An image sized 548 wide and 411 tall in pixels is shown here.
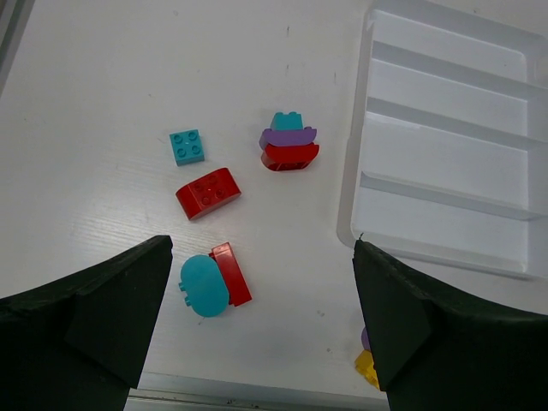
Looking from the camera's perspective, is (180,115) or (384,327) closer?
(384,327)

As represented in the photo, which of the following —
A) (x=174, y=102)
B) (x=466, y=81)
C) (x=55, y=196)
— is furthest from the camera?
(x=466, y=81)

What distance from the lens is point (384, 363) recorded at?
10.6cm

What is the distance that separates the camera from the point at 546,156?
437 millimetres

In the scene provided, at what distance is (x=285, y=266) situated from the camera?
1.253ft

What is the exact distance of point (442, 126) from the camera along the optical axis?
443 mm

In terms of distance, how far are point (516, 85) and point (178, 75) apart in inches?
18.07

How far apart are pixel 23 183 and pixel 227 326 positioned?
0.262m

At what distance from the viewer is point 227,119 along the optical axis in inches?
15.75

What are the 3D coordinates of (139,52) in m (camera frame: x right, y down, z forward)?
(-0.160, -0.185, 0.396)

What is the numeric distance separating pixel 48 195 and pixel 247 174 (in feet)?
0.700

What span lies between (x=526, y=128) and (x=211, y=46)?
45.0 cm

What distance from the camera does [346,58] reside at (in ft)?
1.458

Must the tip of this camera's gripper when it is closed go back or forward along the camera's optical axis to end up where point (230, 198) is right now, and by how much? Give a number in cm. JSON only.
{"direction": "forward", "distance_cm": 21.0}

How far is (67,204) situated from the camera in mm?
353

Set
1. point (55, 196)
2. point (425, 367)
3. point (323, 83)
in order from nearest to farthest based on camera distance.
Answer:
1. point (425, 367)
2. point (55, 196)
3. point (323, 83)

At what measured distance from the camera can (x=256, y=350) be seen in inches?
14.21

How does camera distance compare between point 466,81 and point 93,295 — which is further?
point 466,81

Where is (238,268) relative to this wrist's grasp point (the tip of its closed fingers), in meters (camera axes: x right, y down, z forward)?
(-0.030, 0.044, 0.193)

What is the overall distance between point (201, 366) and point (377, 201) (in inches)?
10.77

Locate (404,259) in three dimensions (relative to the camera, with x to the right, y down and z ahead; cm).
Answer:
(15.9, 6.2, 40.8)

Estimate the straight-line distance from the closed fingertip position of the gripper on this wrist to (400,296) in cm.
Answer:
7.0

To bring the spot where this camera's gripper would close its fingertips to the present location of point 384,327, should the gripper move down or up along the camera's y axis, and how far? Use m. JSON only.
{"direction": "down", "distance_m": 0.022}

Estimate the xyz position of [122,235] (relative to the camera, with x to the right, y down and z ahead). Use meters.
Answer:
(-0.162, 0.028, 0.357)

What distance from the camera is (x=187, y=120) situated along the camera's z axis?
1.284 ft

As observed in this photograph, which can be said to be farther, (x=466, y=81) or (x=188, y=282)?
(x=466, y=81)

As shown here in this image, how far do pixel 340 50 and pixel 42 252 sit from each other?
426 mm
